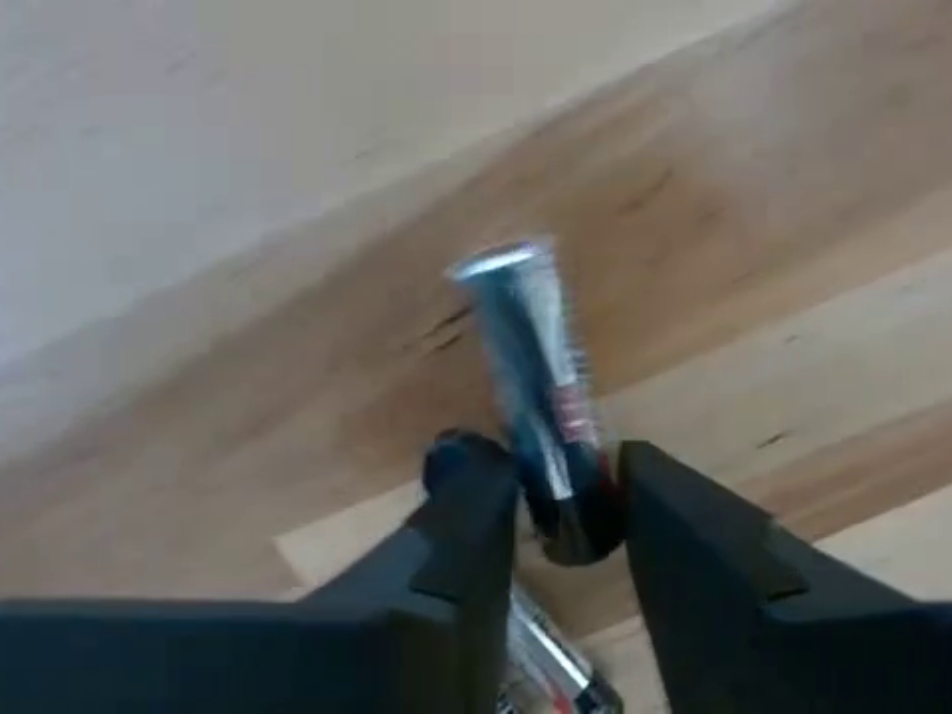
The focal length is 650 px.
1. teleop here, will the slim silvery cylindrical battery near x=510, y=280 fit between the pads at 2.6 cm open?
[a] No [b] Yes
b
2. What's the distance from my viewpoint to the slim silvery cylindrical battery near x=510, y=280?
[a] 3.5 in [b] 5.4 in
a
